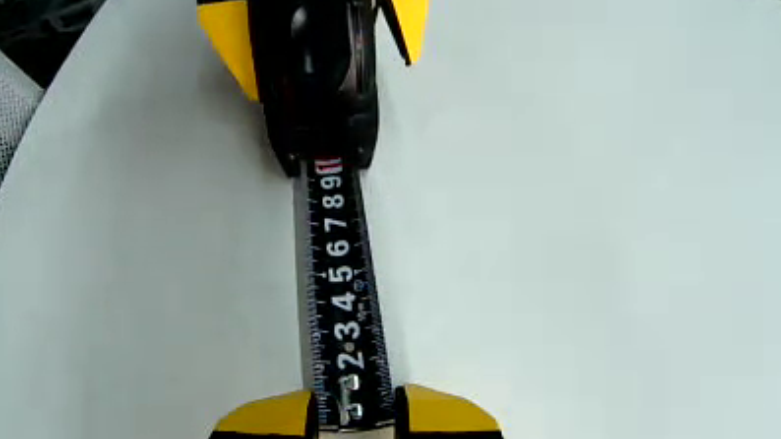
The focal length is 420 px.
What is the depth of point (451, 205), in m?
0.168
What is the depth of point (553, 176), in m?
0.174
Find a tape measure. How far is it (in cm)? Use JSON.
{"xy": [351, 382], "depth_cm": 11.0}
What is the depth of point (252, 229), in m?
0.164
